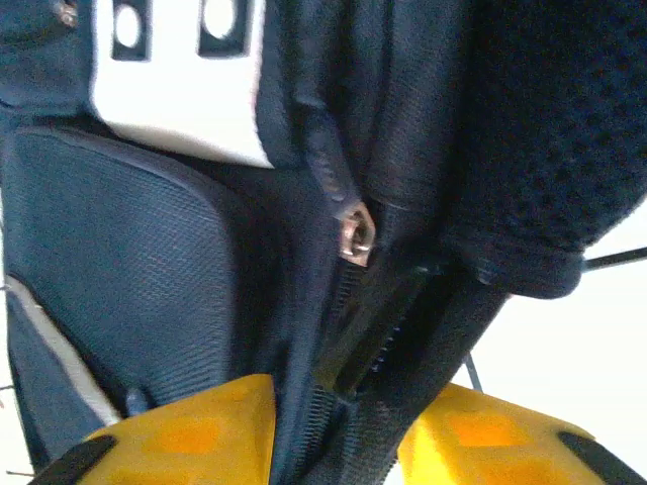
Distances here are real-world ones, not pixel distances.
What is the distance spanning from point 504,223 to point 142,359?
4.82 inches

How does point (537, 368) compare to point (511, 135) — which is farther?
point (537, 368)

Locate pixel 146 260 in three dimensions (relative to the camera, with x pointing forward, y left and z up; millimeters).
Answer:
(124, 55, -4)

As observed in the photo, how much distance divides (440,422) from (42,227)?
0.19 meters

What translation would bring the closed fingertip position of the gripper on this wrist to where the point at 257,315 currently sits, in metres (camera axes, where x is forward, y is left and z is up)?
(0.014, 0.020, 0.016)

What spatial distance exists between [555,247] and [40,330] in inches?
8.33

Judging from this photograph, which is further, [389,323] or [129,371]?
[129,371]

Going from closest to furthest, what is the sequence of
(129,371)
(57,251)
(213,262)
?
(213,262)
(129,371)
(57,251)

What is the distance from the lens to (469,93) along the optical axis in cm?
6.9

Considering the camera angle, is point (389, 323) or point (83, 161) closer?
point (389, 323)

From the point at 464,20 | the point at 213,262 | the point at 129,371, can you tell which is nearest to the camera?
the point at 464,20

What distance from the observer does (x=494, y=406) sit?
0.07m

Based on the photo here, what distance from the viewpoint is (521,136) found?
0.07 metres

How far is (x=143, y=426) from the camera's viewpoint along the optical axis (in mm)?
68

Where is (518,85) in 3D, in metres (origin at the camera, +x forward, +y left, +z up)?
(0.065, -0.032, 0.027)

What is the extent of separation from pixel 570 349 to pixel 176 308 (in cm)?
13.3

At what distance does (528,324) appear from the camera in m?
0.14

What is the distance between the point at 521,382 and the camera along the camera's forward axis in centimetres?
14.9

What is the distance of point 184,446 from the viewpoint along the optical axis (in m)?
0.07

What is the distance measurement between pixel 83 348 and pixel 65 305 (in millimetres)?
22

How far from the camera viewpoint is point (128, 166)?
4.93 inches

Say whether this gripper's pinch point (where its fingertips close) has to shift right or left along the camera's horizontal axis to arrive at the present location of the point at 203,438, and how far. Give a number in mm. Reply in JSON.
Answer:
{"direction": "left", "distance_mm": 22}

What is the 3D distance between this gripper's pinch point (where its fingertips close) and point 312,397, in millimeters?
7

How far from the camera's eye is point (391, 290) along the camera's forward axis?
0.229 feet

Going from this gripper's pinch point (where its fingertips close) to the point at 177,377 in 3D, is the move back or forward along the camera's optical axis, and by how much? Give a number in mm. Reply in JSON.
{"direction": "forward", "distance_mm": 29}

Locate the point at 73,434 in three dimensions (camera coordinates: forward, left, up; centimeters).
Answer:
(17.5, 11.1, -8.4)
